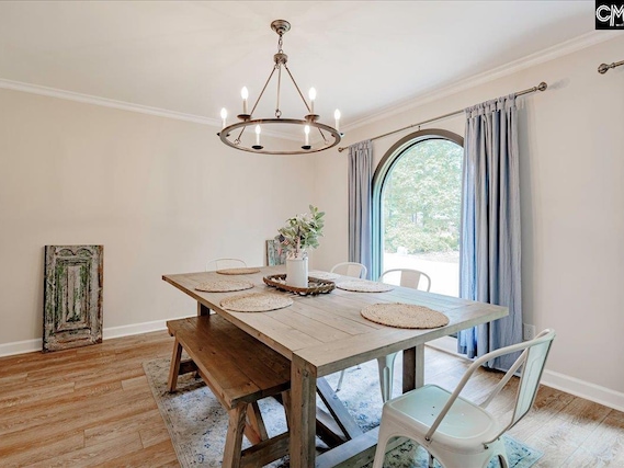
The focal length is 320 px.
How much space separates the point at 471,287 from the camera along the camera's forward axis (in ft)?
9.51

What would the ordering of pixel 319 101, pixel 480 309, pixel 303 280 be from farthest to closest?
pixel 319 101
pixel 303 280
pixel 480 309

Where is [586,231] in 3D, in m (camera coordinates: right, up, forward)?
(1.97, 0.02, 2.36)

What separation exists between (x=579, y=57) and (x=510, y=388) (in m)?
2.50

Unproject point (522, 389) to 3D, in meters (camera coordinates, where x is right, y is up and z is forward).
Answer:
(0.74, -0.55, 1.15)

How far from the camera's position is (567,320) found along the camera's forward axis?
2459 millimetres

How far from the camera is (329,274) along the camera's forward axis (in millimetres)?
2818

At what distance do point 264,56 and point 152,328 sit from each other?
311 centimetres

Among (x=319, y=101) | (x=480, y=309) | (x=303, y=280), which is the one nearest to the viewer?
(x=480, y=309)

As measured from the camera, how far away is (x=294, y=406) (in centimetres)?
127

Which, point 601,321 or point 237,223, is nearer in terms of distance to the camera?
point 601,321

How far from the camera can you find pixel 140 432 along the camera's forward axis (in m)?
1.87

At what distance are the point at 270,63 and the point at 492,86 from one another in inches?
77.0

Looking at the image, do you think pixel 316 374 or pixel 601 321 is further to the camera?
pixel 601 321

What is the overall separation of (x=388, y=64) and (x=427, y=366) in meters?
2.65

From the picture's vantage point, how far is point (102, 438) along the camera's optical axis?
180 cm

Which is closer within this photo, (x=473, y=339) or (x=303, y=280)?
(x=303, y=280)

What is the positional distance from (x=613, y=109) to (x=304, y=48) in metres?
2.18

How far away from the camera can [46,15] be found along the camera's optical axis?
197 cm

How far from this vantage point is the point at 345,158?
444 cm

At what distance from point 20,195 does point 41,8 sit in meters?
1.84

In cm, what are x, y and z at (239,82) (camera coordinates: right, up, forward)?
(-68, 141, 294)

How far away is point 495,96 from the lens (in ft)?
9.35
